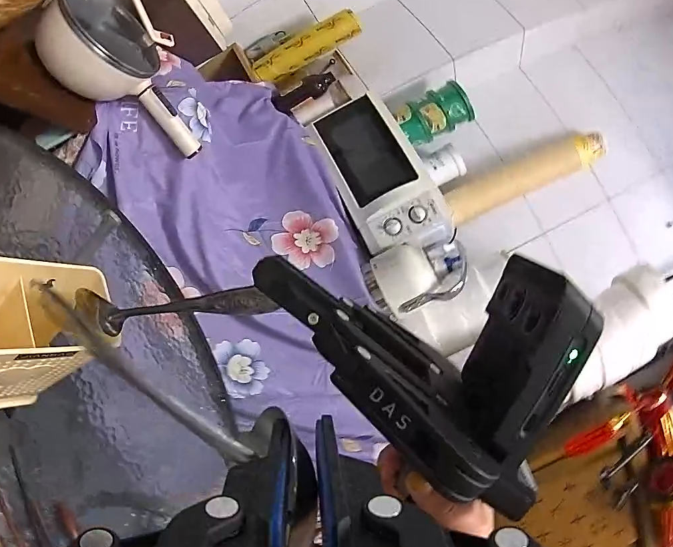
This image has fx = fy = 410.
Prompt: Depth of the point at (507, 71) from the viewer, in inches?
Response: around 53 in

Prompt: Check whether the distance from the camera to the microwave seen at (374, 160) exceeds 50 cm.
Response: yes

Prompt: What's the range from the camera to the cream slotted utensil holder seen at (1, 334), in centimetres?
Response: around 24 cm

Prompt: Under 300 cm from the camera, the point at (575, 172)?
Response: yes

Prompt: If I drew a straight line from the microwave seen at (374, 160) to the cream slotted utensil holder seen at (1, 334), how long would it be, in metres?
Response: around 1.03 m

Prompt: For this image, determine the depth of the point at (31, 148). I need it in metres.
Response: around 0.47 m

